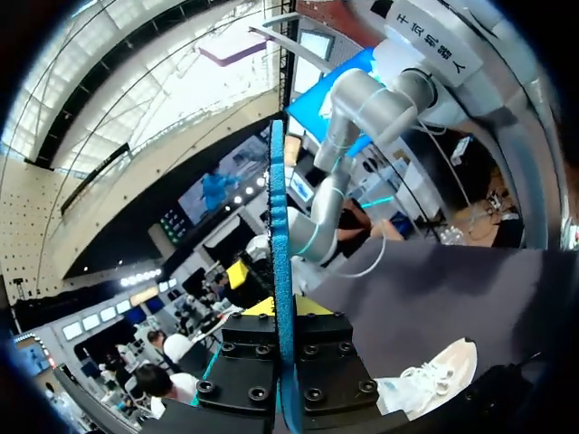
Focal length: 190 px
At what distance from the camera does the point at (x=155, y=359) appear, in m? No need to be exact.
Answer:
Approximately 3.30 m.
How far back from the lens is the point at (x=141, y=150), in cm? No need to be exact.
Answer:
Approximately 416 cm.
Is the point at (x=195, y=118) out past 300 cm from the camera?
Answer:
Yes.
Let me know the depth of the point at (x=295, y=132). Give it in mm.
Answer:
Approximately 5198 mm.
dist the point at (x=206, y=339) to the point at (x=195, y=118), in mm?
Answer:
Approximately 5464 mm.
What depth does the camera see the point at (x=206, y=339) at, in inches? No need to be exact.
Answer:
Approximately 75 in.
